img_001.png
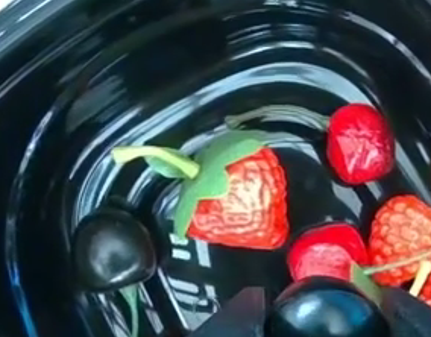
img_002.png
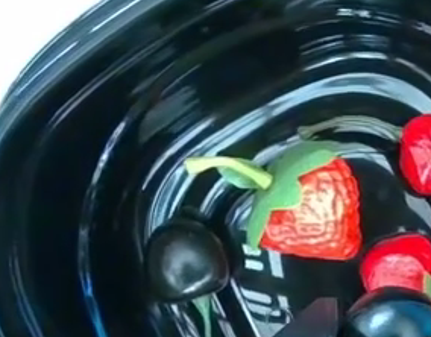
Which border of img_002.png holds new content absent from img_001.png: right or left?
left
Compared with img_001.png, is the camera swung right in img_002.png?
no
